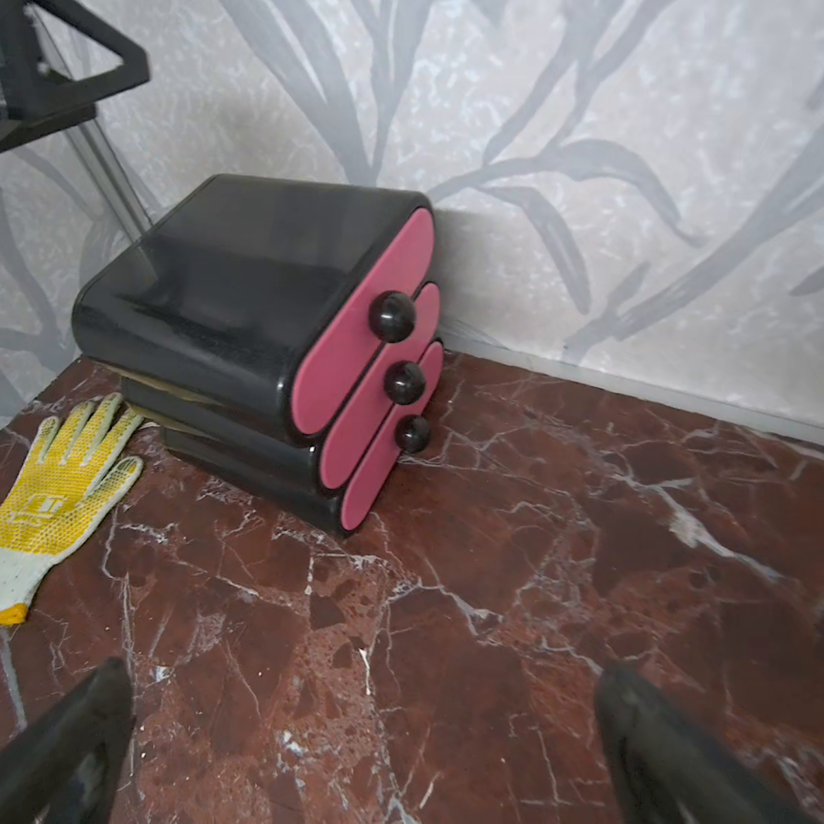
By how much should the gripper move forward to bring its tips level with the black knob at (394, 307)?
Approx. 226 mm.
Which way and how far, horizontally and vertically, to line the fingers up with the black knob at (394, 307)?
Right: 20 mm, up: 15 mm.
